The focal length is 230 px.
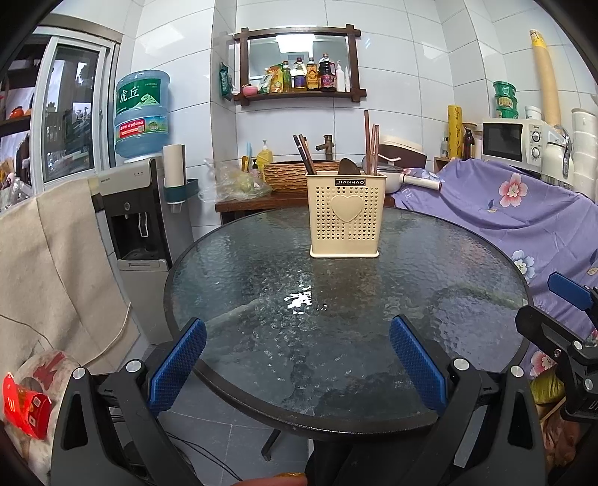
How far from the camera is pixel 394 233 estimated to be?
0.539m

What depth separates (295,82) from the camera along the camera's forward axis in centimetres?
103.0

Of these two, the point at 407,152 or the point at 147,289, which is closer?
the point at 147,289

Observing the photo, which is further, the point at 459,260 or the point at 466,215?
the point at 466,215

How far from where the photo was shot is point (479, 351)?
191 mm

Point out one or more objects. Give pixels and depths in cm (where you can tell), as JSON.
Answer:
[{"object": "basket", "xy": [287, 175], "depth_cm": 94.5}, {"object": "cream perforated utensil holder", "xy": [344, 217], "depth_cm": 39.5}, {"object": "purple floral cover", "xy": [515, 209]}, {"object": "water dispenser", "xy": [135, 209]}, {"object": "round glass table", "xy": [261, 283]}, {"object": "microwave", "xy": [512, 140]}]

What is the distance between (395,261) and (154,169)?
84.1cm

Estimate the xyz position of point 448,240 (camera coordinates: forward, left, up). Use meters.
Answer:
(0.494, -0.380, 0.030)

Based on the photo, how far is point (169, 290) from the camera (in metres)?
0.345

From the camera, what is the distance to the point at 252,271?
15.86 inches

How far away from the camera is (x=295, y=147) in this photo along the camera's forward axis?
49.85 inches

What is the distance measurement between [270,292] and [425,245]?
0.361 m

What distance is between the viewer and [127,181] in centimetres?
67.1

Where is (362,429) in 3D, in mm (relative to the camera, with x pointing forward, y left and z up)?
(135, -50, -140)

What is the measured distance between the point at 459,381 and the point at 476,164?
127.2 cm

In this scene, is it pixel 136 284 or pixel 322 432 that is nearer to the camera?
pixel 322 432

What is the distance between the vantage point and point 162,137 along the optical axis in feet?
2.505

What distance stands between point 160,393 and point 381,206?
1.304 ft
